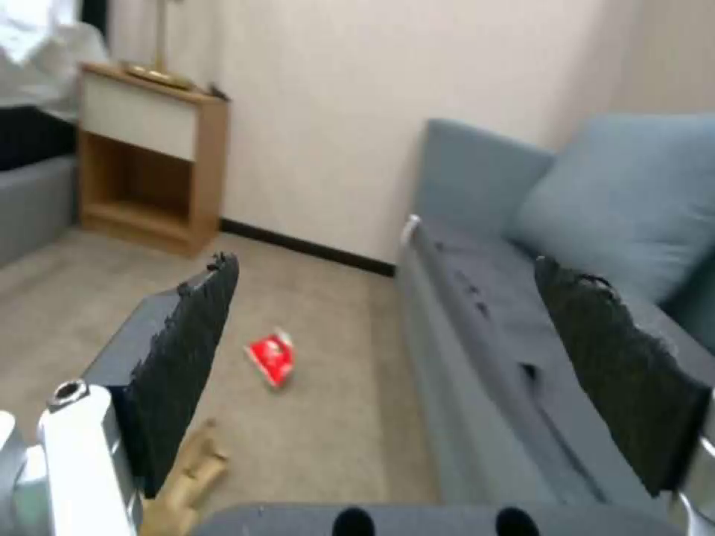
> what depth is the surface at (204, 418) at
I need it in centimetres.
roughly 77.3 cm
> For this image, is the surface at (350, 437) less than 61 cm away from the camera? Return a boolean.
false
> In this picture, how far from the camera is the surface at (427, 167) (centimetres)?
roughly 148.9 cm
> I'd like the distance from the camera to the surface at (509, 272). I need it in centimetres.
roughly 99.5 cm
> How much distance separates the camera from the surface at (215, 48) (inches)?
roughly 57.8 in
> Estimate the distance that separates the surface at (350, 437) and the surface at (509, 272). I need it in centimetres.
roughly 54.1 cm
